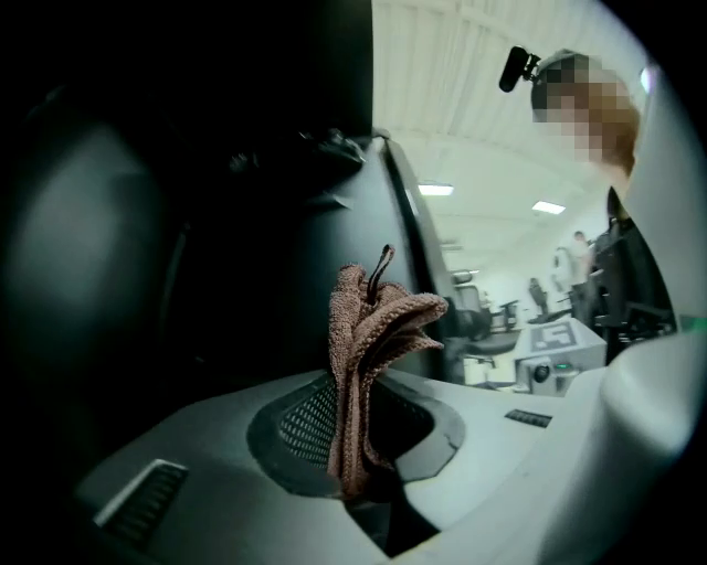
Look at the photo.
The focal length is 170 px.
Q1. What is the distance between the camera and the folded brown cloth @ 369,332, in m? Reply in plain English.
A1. The range from the camera to the folded brown cloth @ 369,332 is 0.095 m.

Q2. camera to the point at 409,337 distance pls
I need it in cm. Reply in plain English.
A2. The point at 409,337 has a depth from the camera of 9.9 cm.

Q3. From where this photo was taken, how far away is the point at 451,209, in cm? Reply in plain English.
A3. From the viewpoint of this photo, the point at 451,209 is 272.8 cm away.

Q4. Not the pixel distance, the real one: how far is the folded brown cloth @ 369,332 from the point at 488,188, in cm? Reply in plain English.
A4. The actual distance between the folded brown cloth @ 369,332 and the point at 488,188 is close to 342.8 cm.

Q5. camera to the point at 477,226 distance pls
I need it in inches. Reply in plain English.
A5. From the lens, the point at 477,226 is about 119.6 in away.

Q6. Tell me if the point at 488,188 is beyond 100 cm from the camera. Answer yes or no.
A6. yes

